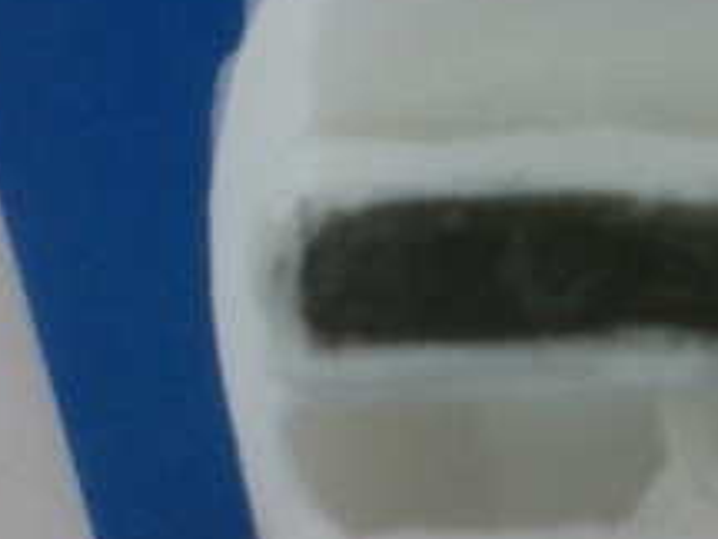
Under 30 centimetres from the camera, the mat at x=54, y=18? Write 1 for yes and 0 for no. 1
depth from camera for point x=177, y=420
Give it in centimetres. I'd say 13.0 centimetres.
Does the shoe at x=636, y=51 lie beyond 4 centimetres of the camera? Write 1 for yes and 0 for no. 1
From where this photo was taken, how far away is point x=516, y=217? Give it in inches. Depth: 3.4 inches.
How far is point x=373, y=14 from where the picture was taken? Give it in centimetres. 9.3 centimetres.
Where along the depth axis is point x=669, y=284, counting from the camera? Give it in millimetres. The camera is 86 millimetres from point x=669, y=284.
